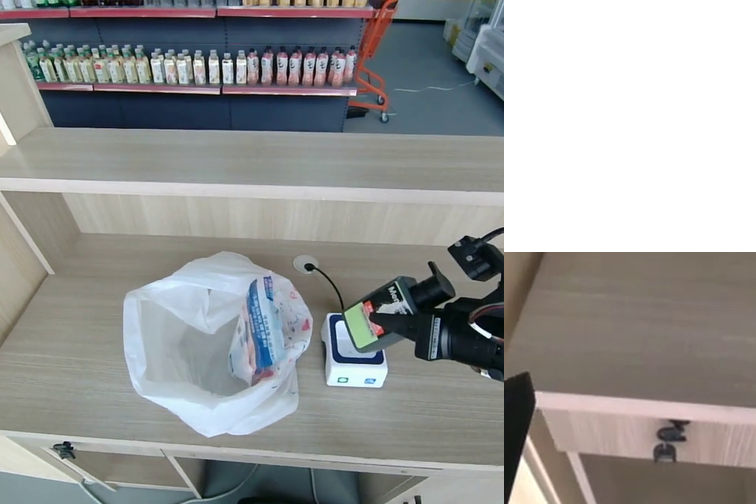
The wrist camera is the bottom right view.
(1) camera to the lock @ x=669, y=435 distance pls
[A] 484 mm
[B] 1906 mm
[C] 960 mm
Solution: A
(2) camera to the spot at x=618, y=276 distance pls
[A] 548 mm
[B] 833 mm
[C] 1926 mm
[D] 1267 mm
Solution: A
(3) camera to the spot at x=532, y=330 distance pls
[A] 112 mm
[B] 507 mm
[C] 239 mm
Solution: B
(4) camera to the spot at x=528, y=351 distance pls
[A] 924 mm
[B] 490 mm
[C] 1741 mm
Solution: B
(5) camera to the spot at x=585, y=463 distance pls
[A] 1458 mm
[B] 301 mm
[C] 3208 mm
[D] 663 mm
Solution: D
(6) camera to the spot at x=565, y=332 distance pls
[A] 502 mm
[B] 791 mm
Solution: A
